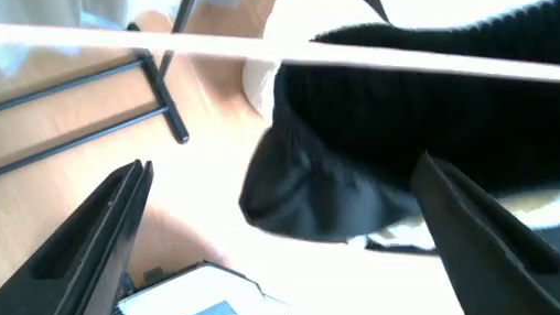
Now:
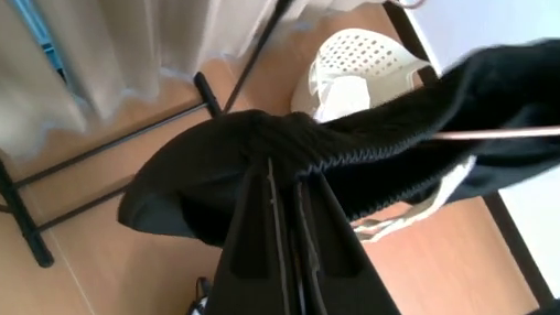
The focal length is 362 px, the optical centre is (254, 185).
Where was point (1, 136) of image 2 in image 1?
out of view
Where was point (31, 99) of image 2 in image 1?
out of view
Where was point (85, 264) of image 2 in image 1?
out of view
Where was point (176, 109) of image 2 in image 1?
[102, 66]
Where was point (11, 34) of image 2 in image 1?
out of view
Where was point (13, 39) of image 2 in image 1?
out of view
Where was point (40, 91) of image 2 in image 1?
out of view
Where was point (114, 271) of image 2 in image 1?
[11, 263]
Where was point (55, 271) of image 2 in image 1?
out of view
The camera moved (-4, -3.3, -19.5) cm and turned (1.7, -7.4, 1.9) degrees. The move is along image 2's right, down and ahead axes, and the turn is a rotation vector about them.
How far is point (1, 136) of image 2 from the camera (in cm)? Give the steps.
Same point in image 1: out of view, so can't triangulate
Depth by eye ≈ 105.3 cm
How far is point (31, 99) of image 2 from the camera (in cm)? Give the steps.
Same point in image 1: out of view, so can't triangulate
Depth by eye ≈ 96.3 cm
